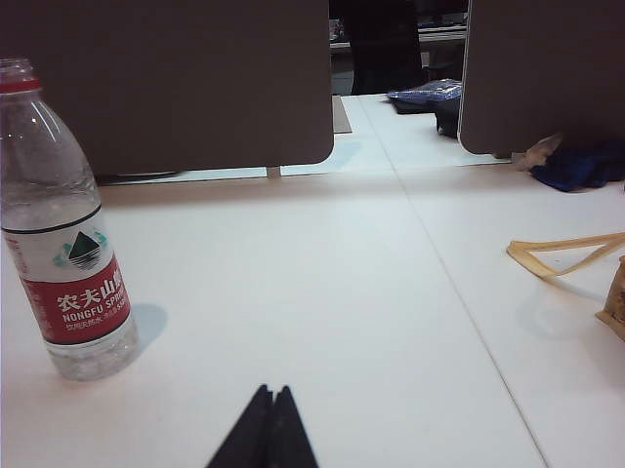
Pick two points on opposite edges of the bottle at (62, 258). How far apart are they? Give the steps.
Actual size ≈ 22.8 cm
Edges: (6, 60), (97, 378)
Size in pixels = √((97 − 6)² + (378 − 60)²) = 331 px
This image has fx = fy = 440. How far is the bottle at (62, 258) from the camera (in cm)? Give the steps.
Distance from the camera = focal length × actual size / size in pixels = 440 × 22.8 / 331 = 30.3 cm
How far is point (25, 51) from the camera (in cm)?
61.4
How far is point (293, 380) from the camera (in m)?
0.33
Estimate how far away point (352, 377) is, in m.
0.33
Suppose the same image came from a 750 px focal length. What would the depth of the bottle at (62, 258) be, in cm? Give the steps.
Distance from the camera = focal length × actual size / size in pixels = 750 × 22.8 / 331 = 51.7 cm
